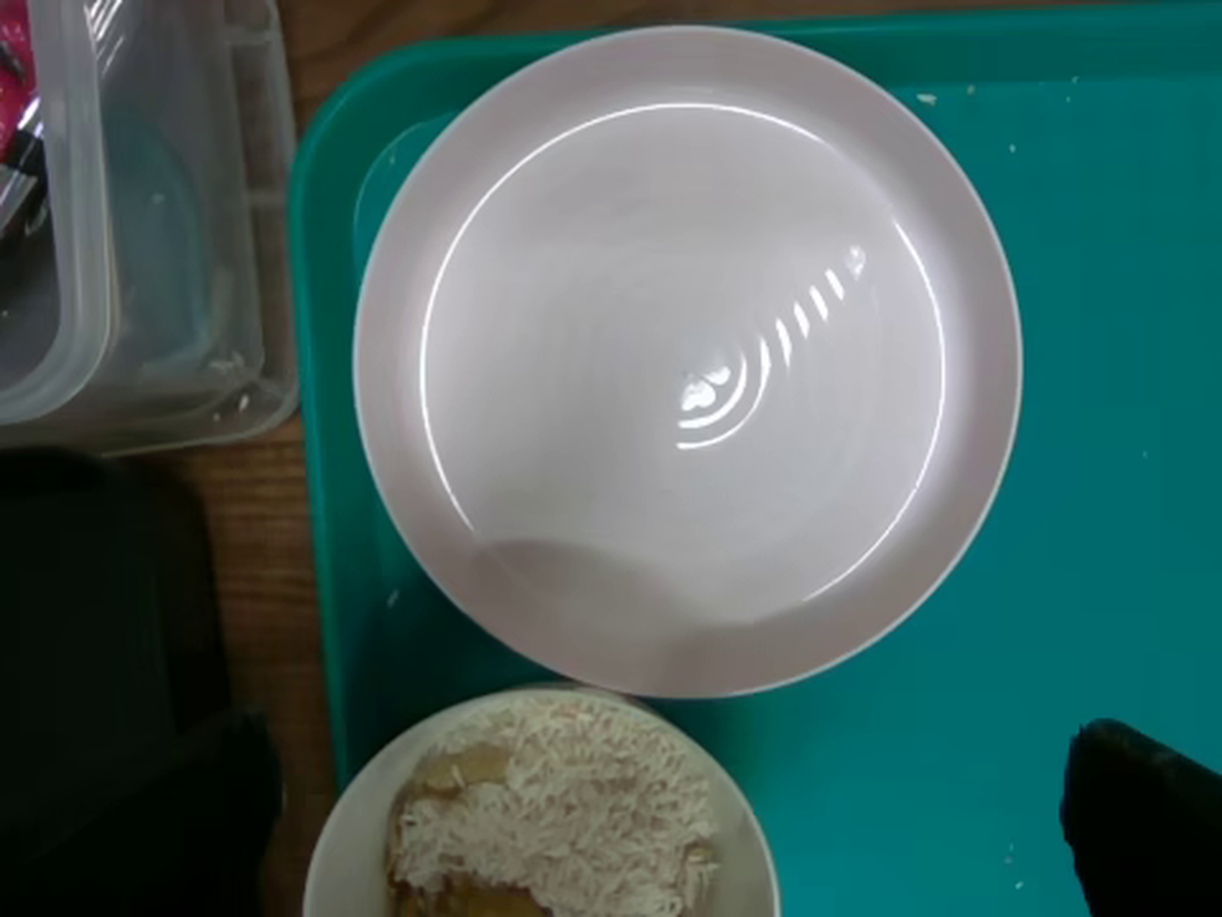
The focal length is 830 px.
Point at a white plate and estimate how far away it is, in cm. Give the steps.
Location: (691, 345)
Endpoints: (355, 361), (1019, 361)
Size in pixels = 1019 − 355 = 664 px
Physical size ≈ 18.6 cm
Depth = focal length × physical size ÷ size in pixels = 830 × 18.6 ÷ 664 = 23.3 cm
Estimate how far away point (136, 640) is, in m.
0.239
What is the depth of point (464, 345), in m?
0.241
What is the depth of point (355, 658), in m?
0.239
